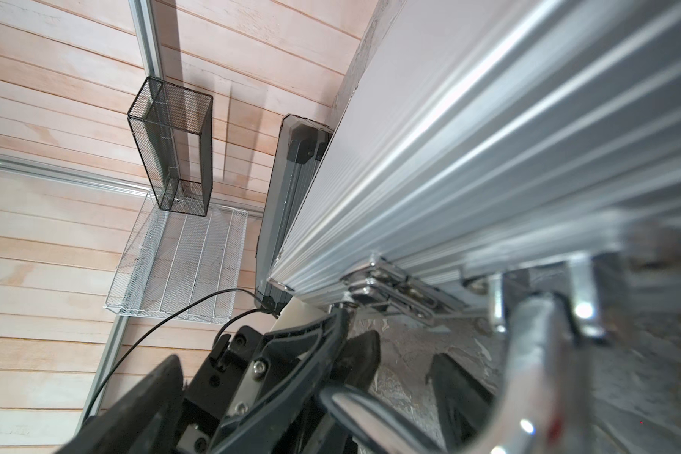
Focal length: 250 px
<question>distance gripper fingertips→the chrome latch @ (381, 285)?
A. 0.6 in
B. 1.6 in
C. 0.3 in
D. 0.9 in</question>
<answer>B</answer>
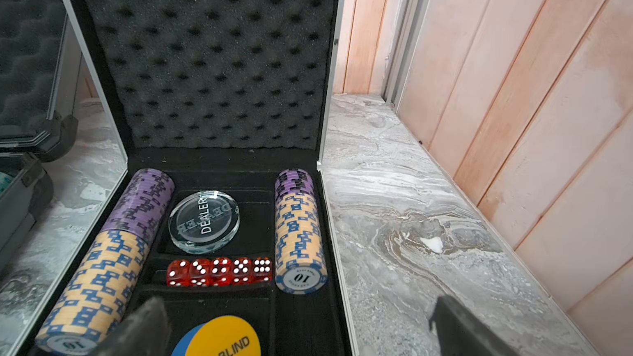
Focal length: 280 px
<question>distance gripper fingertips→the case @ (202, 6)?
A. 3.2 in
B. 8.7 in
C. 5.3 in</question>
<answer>B</answer>
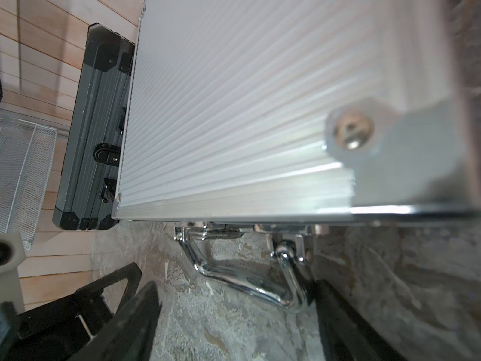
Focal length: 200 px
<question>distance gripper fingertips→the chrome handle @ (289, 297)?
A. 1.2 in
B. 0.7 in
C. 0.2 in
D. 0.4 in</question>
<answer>A</answer>
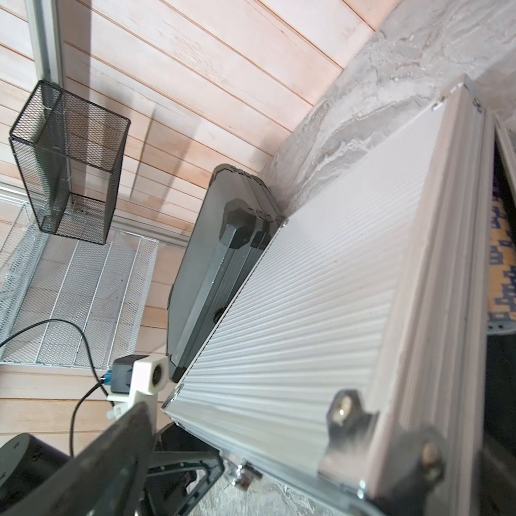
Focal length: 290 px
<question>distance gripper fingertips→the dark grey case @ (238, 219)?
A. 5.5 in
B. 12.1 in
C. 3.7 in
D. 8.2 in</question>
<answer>B</answer>
